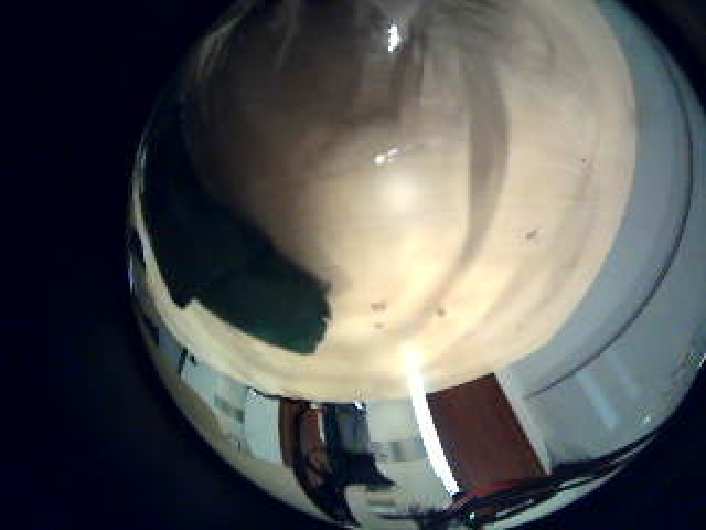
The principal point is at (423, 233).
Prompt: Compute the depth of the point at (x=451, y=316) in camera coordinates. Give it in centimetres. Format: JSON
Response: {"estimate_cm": 10.1}

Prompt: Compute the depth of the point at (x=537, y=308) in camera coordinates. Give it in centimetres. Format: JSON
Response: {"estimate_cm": 14.0}

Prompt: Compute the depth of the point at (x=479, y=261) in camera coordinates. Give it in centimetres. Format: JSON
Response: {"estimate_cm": 8.4}

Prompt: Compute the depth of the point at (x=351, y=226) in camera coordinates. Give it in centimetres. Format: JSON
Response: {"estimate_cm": 5.9}

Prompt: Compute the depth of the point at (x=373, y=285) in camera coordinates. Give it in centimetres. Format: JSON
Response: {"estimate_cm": 7.4}

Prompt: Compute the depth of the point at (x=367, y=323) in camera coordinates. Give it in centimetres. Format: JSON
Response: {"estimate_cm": 8.6}

